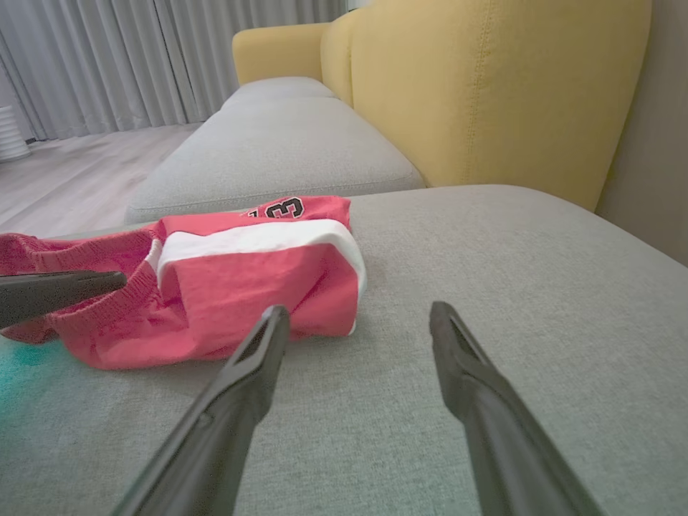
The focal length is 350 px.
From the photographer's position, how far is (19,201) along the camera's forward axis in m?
1.840

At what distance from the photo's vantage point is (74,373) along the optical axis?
21.5 centimetres

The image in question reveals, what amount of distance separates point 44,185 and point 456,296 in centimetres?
255.4

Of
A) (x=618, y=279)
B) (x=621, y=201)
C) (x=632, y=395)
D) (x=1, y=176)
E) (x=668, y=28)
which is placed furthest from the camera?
(x=1, y=176)

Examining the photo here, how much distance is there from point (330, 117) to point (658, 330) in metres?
0.967

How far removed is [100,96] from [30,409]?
3.962 metres

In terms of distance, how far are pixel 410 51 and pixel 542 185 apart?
40.1 centimetres

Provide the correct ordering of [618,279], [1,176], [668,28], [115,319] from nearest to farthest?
[115,319]
[618,279]
[668,28]
[1,176]

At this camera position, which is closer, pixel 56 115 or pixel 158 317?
pixel 158 317

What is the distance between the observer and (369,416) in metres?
0.183

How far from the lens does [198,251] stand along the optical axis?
0.212 m

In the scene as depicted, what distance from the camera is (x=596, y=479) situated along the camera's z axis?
149mm

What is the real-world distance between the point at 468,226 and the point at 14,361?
385 millimetres

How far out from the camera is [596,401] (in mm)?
182

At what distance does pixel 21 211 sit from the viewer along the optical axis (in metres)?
1.703

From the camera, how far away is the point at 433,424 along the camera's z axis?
0.178m

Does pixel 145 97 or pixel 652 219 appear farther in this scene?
pixel 145 97

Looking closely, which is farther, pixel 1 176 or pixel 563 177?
pixel 1 176

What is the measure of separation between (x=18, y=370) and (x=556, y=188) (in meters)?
0.738

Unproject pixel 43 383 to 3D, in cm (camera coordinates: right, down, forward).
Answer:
(-18.5, 7.6, 21.0)

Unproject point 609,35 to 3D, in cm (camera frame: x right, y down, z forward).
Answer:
(39.5, -33.2, 52.1)

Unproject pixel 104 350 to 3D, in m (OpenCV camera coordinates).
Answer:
(-0.148, 0.057, 0.215)

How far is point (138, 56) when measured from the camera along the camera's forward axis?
3170mm
